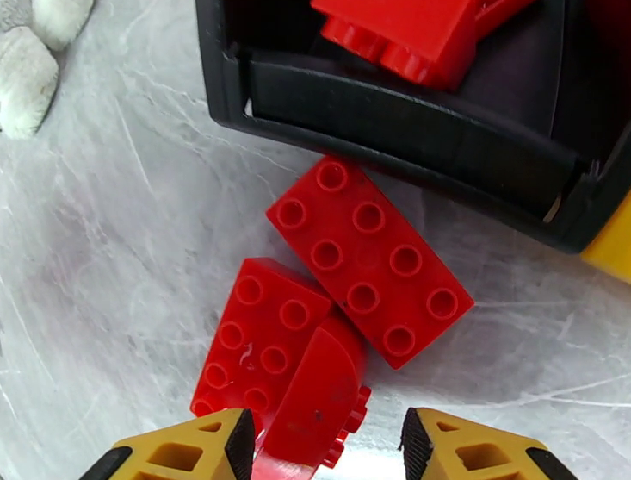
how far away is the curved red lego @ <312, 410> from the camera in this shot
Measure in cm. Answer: 9.5 cm from the camera.
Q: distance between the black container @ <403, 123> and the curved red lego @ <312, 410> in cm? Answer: Straight line: 8.1 cm.
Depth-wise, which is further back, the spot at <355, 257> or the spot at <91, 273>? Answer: The spot at <91, 273>, it's more distant.
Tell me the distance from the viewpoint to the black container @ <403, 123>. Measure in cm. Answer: 8.5 cm, roughly.
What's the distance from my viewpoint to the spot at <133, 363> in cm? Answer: Depth: 14.8 cm.
